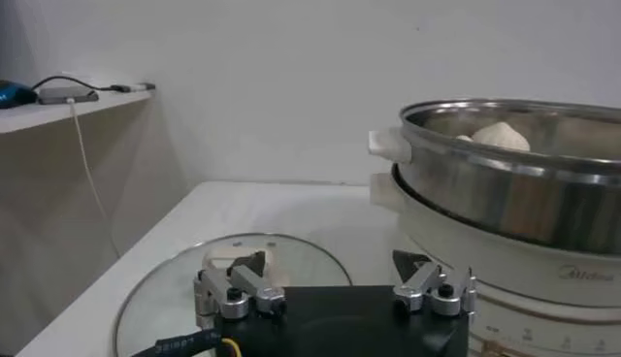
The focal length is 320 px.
<question>What's the camera's distance to point (227, 315)?</question>
<answer>About 0.154 metres from the camera.</answer>
<question>Depth estimate for point (454, 217), please.</question>
<answer>0.286 metres.</answer>
<question>which one is more distant point (404, 115) or the steamer wall @ (506, 195)</question>
<answer>Point (404, 115) sits farther back.</answer>
<question>What depth does the camera see point (29, 323) at?</question>
<answer>It's about 0.997 metres away.</answer>
<question>If you stretched a string from the steamer wall @ (506, 195) straight to point (404, 115), how long would it be?</question>
<answer>That's roughly 0.168 metres.</answer>
